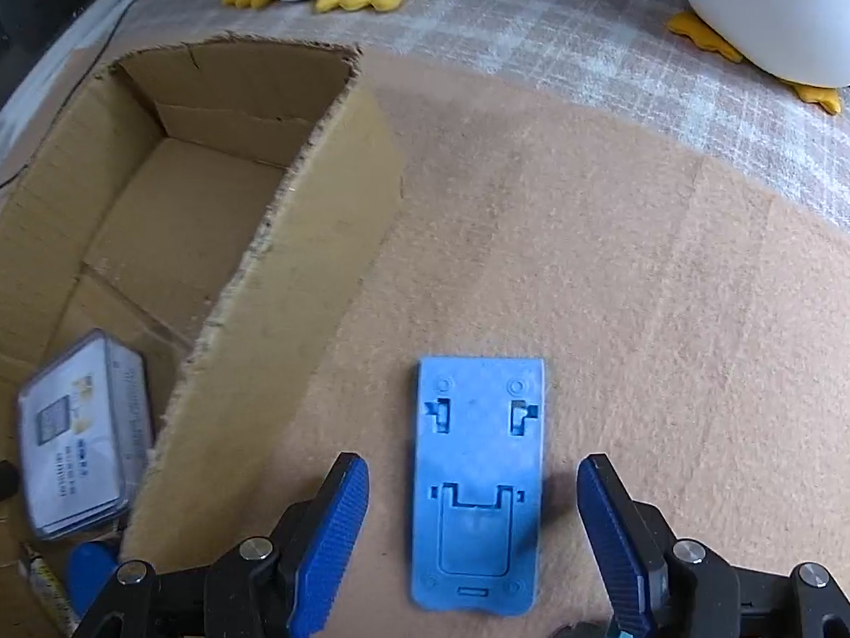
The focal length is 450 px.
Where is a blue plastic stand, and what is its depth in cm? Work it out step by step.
Pixel: (478, 407)
Endpoints: (414, 483), (540, 487)
Span in pixels = √((540 − 414)² + (487 − 483)²) = 126 px
Real span ≈ 3.6 cm
Distance = focal length × real span / span in pixels = 450 × 3.6 / 126 = 12.9 cm
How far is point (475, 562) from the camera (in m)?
0.119
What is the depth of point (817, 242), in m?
0.140
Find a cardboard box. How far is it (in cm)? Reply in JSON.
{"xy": [205, 208], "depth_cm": 16.0}
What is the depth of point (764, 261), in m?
0.140
